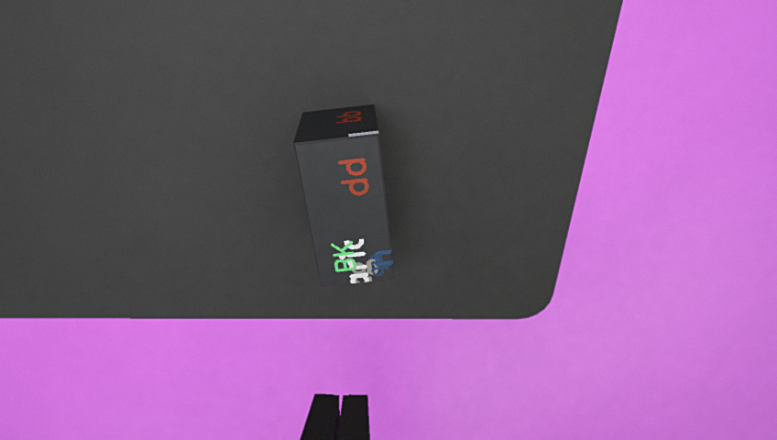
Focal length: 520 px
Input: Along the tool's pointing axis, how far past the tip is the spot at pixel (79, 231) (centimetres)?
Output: 13.1 cm.
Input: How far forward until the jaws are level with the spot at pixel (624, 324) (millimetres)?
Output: 159 mm.
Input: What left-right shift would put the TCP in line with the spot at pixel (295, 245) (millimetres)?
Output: Left 36 mm.
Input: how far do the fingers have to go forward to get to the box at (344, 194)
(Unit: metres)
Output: 0.092 m.
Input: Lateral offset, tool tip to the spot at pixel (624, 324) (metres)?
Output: Right 0.145 m.
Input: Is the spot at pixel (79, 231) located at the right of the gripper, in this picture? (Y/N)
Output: N.
